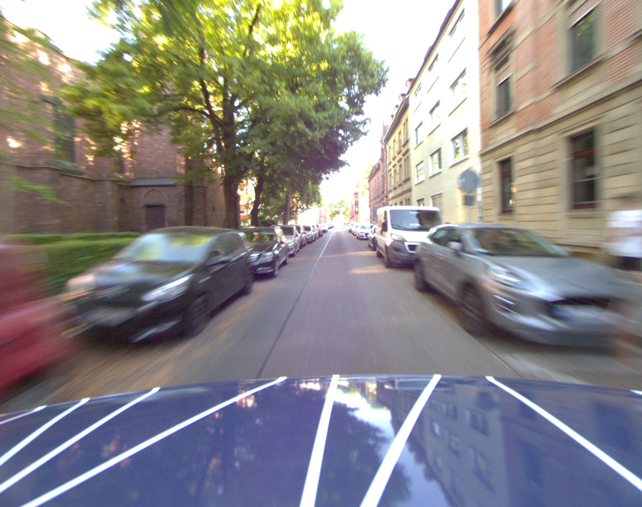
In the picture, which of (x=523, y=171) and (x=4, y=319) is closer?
(x=4, y=319)

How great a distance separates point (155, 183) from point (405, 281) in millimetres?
26129

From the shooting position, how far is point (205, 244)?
530 cm

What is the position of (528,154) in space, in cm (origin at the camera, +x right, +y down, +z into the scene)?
(658, -312, 884)

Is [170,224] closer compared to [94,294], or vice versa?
[94,294]

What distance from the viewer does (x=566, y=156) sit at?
24.8 feet

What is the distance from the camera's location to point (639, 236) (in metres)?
4.10

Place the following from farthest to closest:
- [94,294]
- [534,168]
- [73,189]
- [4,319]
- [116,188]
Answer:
[116,188], [73,189], [534,168], [94,294], [4,319]

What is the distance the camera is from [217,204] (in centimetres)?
3354

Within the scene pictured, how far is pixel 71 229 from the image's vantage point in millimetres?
21386

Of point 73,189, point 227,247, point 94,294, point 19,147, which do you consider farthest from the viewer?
point 73,189

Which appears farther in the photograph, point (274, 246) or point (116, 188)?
point (116, 188)

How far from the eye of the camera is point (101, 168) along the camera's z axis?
22979 millimetres

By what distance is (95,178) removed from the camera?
23072 mm

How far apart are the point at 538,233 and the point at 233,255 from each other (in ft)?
29.0

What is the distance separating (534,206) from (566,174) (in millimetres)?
1338

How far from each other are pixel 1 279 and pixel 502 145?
12385mm

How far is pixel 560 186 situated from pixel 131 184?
1193 inches

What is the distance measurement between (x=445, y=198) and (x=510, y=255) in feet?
39.3

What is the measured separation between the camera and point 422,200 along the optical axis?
21.4 meters

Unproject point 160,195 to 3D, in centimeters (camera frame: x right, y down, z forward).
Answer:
(-1404, -519, 2685)

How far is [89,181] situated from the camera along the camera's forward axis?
2263 centimetres

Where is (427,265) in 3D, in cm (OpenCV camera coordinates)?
(213, 22, 584)
